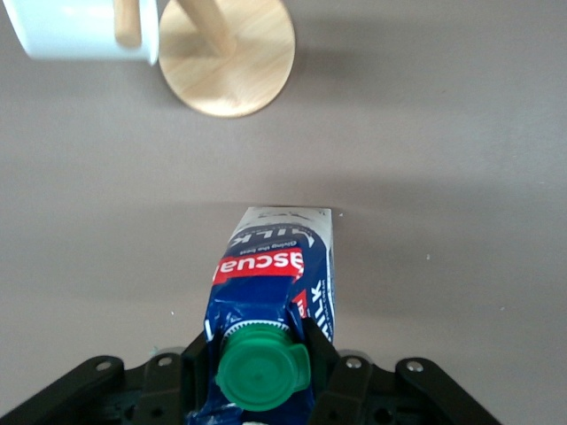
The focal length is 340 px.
Q: What depth would a depth sensor at the camera report for pixel (259,251) in centimeters?
A: 16.5 cm.
Q: What depth would a depth sensor at the camera report for pixel (429,44) in centimeters?
A: 31.5 cm.
Q: What depth would a depth sensor at the camera report for pixel (489,171) in centimeters?
A: 33.4 cm.
Q: What depth would a depth sensor at the camera report for pixel (139,103) in centimeters?
A: 33.0 cm.
